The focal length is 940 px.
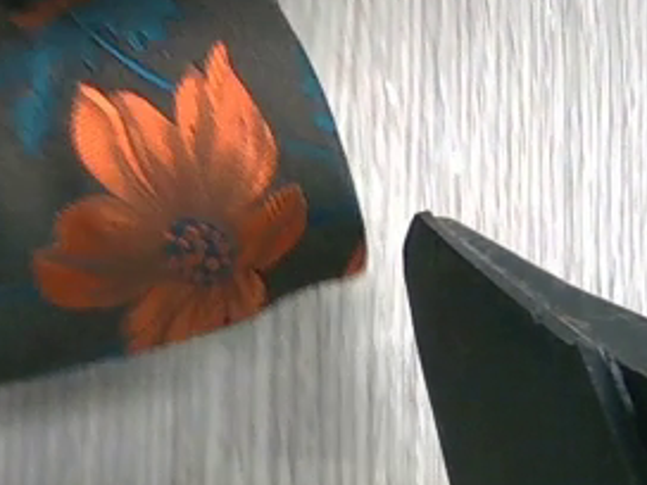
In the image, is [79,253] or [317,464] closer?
[79,253]

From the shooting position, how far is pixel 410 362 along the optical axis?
185mm

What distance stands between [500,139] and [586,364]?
10.2 centimetres

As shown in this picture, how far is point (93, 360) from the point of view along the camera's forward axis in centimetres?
13.9

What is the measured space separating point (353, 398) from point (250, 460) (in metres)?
0.022

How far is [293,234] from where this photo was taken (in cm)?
13.4

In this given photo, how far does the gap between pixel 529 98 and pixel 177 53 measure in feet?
0.288

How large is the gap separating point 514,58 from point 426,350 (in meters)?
0.074

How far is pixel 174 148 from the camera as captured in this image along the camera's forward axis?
0.127m

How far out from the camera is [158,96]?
0.127 metres

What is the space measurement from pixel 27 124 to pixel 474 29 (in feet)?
0.329

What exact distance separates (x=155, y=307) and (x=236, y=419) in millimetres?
49

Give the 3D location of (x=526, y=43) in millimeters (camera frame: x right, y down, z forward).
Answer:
(41, -40, 193)

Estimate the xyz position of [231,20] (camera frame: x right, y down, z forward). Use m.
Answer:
(-0.013, -0.032, 0.133)

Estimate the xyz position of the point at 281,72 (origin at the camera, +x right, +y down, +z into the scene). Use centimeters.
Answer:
(-0.6, -2.4, 13.2)

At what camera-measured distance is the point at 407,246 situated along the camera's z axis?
6.15 inches

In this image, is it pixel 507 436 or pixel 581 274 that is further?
pixel 581 274

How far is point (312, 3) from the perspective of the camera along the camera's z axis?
18.2cm

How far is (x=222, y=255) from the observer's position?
13.2cm

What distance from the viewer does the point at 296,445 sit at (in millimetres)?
179
